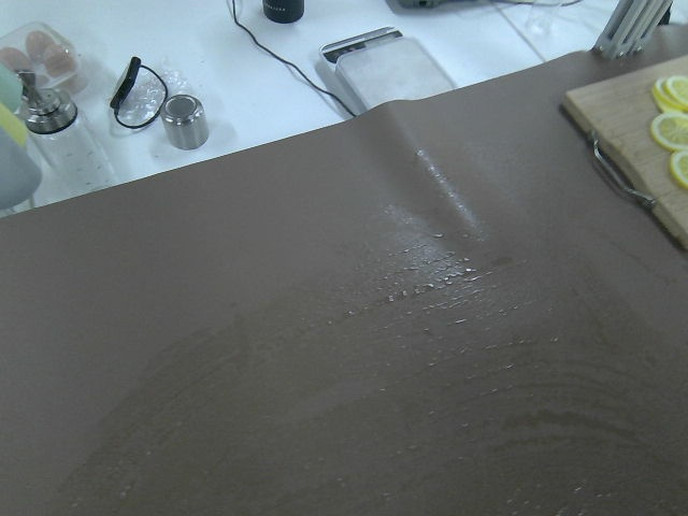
**Depth reading at the spot at pixel (510, 38)? Answer in m. Just the number.**
0.856

**Depth reading at the spot at pixel (109, 444)? Answer in m. Just the number.**
0.408

**Depth reading at the spot at pixel (314, 340)? Answer in m. Just the number.**
0.463

**Depth reading at the spot at pixel (159, 277)? Answer in m. Just the number.**
0.486

**Depth reading at the spot at pixel (174, 258)? Answer in m. Just the number.**
0.497

**Depth reading at the spot at pixel (553, 416)? Answer in m. Just the number.**
0.439

**Find the distance between the spot at pixel (346, 373) and the camera. Answer in m. Just the number.**
0.449

